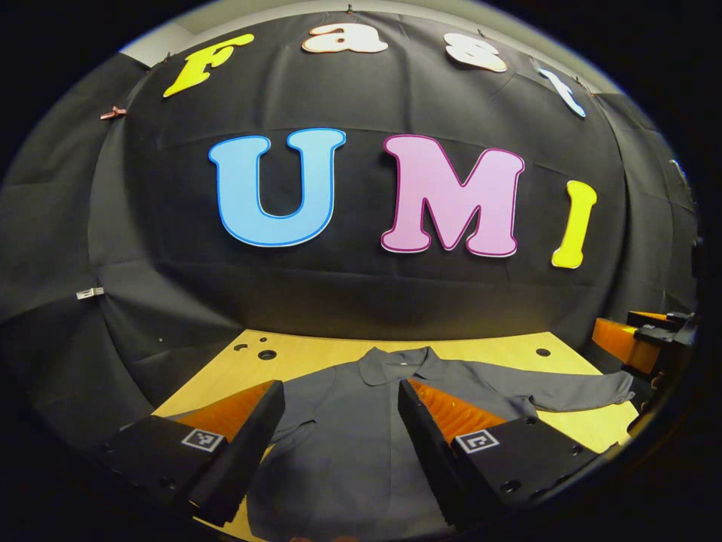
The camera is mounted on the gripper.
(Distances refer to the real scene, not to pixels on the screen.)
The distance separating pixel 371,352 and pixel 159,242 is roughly 75.2 cm.
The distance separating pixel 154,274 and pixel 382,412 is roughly 80.0 cm.
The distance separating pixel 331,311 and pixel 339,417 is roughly 33.5 cm.
